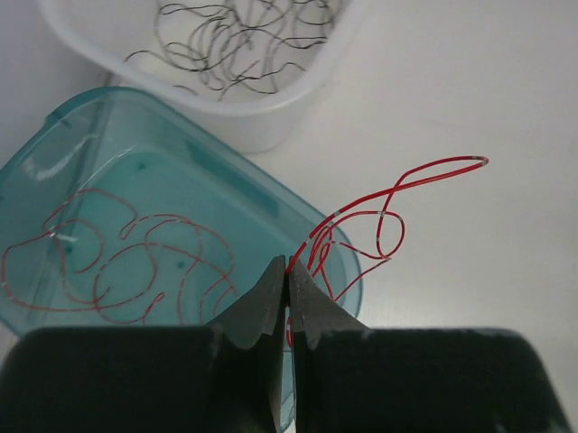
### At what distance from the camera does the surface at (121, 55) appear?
418mm

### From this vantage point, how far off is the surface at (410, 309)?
402mm

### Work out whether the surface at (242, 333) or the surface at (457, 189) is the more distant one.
The surface at (457, 189)

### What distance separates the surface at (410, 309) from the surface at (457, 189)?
160mm

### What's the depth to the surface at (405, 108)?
461mm

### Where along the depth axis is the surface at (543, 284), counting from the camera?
410mm

